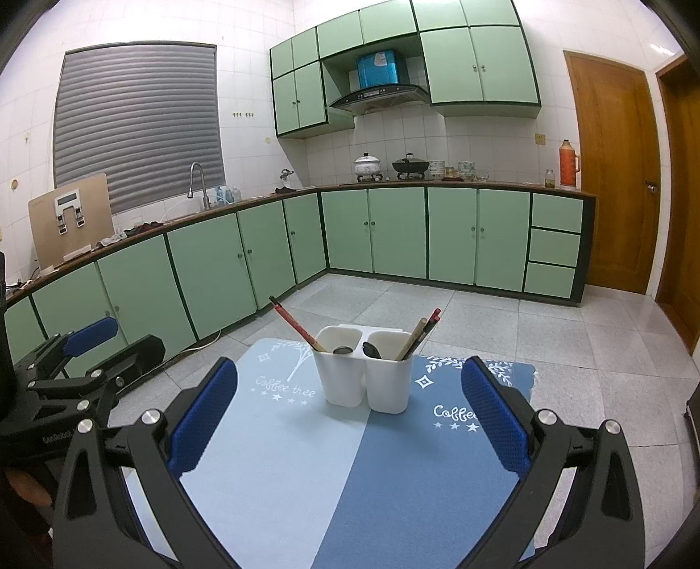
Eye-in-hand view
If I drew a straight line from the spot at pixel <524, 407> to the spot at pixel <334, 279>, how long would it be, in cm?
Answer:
~233.3cm
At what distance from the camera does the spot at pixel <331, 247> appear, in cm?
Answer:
~242.6cm
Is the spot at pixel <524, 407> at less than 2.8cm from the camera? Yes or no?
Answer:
no
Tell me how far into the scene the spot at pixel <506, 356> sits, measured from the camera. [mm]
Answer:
~1185mm
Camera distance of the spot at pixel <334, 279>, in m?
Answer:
~2.392m
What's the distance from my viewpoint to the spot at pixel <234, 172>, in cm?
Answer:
~210.0cm
